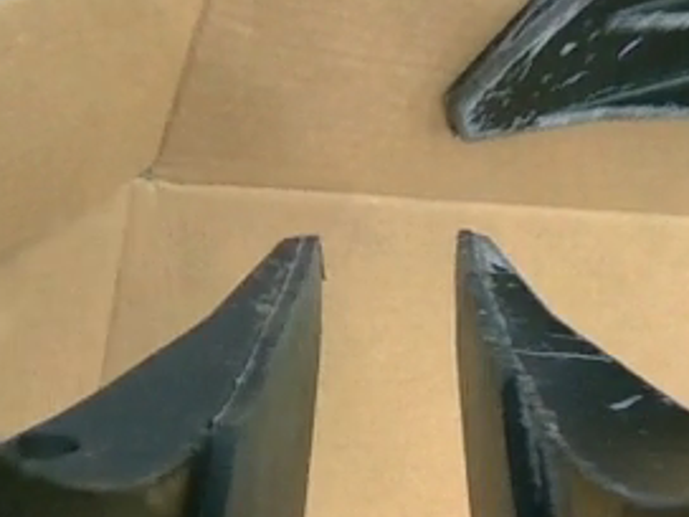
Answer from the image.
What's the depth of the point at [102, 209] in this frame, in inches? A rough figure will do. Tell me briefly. About 8 inches.
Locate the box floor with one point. [670, 285]
